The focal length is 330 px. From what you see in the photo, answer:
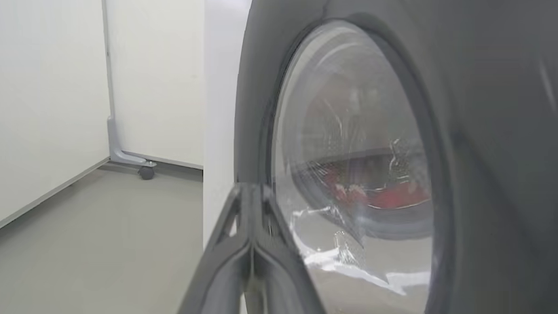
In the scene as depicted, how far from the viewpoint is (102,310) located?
2.203ft

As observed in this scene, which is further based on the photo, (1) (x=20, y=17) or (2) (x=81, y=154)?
(2) (x=81, y=154)

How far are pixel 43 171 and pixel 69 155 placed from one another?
0.339ft

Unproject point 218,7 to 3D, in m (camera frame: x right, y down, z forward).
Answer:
(-0.077, -0.194, 0.410)

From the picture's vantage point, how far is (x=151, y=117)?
111.6cm

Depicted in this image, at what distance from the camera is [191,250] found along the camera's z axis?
85.3 cm

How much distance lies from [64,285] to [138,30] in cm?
75.6

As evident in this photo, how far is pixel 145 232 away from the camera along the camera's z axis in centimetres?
90.7

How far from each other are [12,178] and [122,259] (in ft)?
1.204

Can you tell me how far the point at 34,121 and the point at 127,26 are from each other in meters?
0.404

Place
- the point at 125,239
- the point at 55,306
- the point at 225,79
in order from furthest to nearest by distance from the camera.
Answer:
the point at 125,239 > the point at 55,306 > the point at 225,79

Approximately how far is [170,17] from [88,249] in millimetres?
700

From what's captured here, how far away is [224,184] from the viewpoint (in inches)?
19.98

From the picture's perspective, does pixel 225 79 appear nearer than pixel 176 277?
Yes

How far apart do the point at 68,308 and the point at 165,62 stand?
724mm

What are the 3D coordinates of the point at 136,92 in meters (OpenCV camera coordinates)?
(-0.489, -0.221, 1.092)

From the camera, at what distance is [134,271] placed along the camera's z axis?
779 mm

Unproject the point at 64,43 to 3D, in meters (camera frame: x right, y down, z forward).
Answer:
(-0.621, -0.327, 0.885)

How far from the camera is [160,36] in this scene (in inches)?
39.18

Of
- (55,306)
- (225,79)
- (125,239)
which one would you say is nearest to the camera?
(225,79)

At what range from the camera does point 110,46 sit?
3.433 feet

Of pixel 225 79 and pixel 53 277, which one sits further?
pixel 53 277

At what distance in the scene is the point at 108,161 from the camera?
119.2 centimetres
